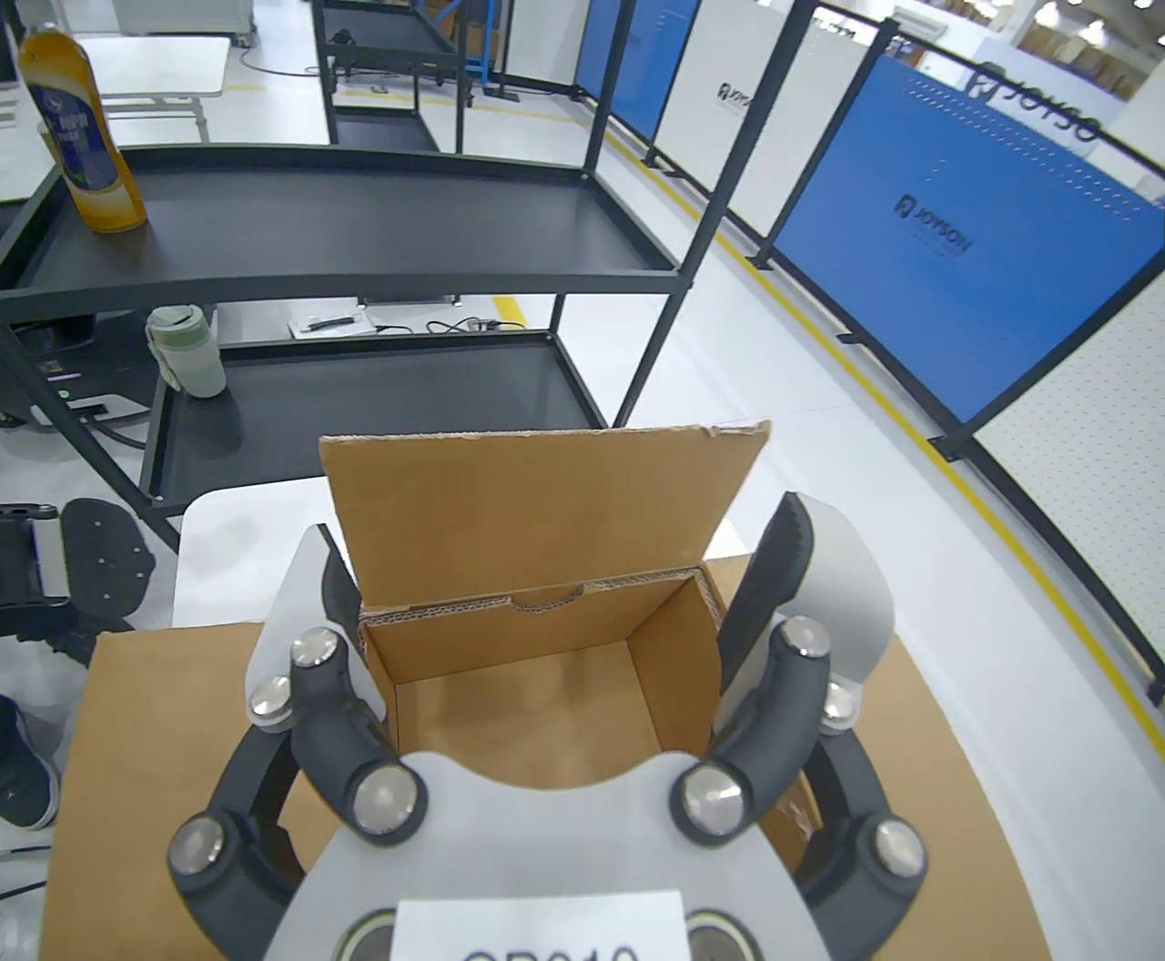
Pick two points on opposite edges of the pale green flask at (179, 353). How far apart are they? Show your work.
True span ≈ 9.6 cm
Opposite edges: (155, 360), (217, 344)
Span in pixels = sqrt((217 - 155)^2 + (360 - 344)^2) = 64 px
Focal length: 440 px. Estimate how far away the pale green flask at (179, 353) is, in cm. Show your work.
Distance = focal length * true span / span in pixels = 440 * 9.6 / 64 = 66.0 cm
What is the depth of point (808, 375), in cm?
194.9
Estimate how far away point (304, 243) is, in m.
0.46
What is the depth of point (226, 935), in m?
0.05
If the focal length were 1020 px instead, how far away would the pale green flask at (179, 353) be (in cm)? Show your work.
Distance = focal length * true span / span in pixels = 1020 * 9.6 / 64 = 153.0 cm
